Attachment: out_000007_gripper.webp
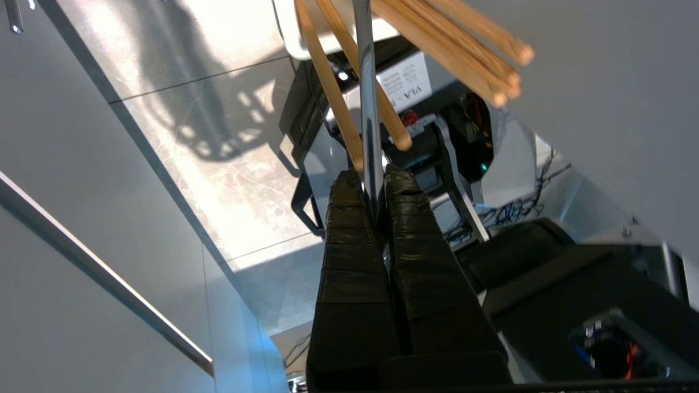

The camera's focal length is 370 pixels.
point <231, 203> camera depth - 39.8 inches
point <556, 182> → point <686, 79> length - 57.5 inches
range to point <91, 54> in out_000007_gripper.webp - 25.4 inches
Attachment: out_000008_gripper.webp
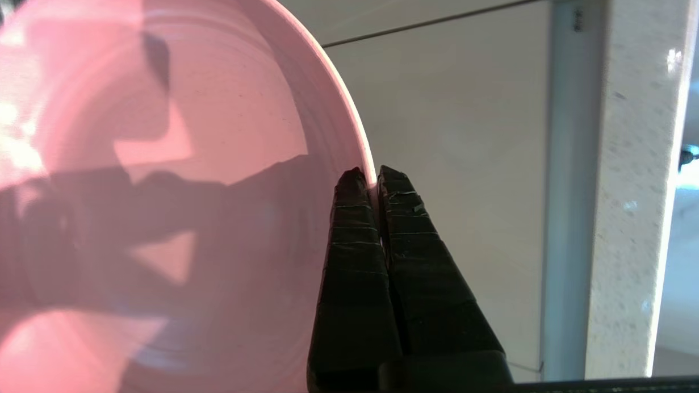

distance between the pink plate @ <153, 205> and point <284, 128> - 3.3 inches
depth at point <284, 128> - 6.2 inches
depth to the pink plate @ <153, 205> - 7.3 inches
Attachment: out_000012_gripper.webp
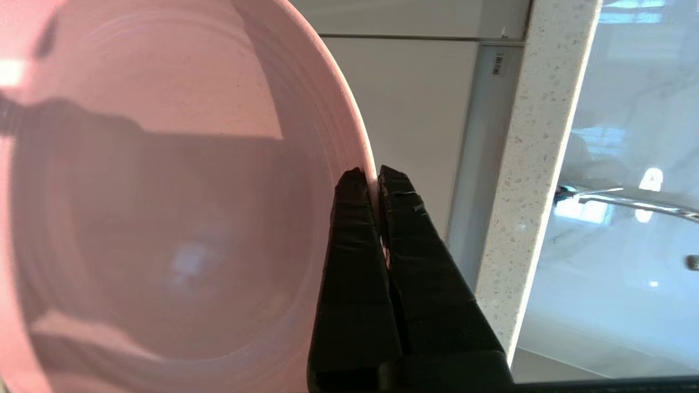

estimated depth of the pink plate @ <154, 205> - 7.2 inches
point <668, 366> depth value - 28.0 inches
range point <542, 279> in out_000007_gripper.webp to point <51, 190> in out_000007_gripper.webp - 22.7 inches
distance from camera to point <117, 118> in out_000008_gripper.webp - 7.3 inches
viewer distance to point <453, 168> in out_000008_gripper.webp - 12.4 inches
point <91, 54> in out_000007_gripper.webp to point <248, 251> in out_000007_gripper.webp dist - 27.5 inches
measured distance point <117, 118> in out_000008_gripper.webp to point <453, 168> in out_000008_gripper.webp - 9.6 inches
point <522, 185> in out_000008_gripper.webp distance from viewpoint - 11.1 inches
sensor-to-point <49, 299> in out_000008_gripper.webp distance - 7.2 inches
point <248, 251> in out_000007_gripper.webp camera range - 46.5 inches
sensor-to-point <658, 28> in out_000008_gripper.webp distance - 7.9 inches
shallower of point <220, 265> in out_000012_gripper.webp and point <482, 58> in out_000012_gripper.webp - Point <220, 265> in out_000012_gripper.webp
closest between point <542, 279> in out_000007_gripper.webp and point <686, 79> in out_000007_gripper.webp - Point <686, 79> in out_000007_gripper.webp
